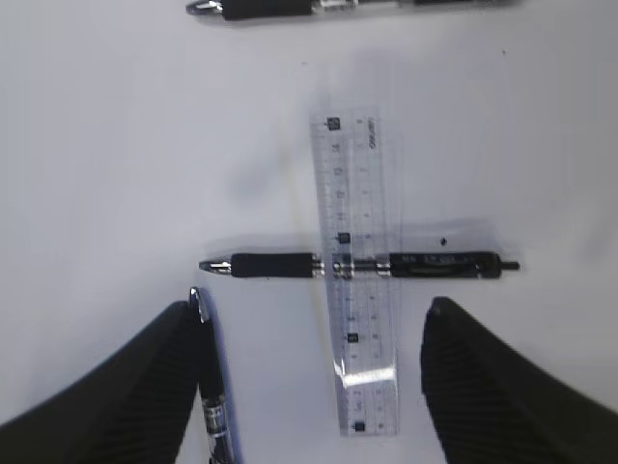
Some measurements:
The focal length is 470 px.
The estimated depth of the surface at 580,242 from the camera is 8.5 inches.
In this image, the depth of the surface at 174,52 is roughly 8.4 inches.
In camera coordinates, the surface at 524,73 has a depth of 8.2 inches.
The real-world distance between the surface at 524,73 and the surface at 592,388 is approximately 5.9 inches.
The distance of the surface at 401,205 from the surface at 580,242 is about 3.2 inches.
From where the picture was taken, the surface at 401,205 is about 8.6 inches away.
